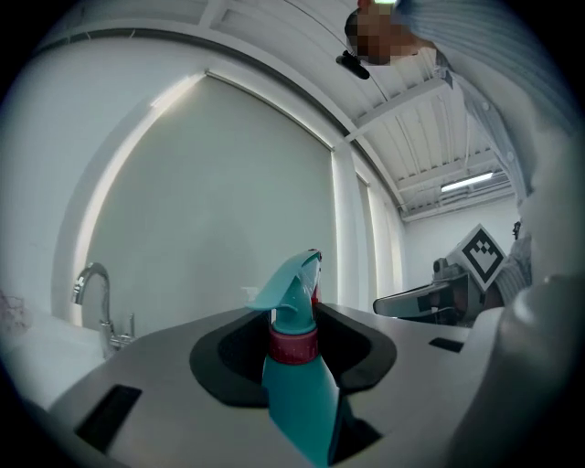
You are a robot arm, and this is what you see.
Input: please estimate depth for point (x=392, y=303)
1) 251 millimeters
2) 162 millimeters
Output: 2)
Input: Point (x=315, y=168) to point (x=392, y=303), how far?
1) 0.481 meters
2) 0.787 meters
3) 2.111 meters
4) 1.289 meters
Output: 4)
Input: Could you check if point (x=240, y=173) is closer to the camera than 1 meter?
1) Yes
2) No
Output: 1)
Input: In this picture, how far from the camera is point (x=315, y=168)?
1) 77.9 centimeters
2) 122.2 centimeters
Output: 2)
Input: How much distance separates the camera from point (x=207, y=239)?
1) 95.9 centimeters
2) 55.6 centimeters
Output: 2)
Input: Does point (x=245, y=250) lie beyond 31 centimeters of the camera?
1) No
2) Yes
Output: 2)
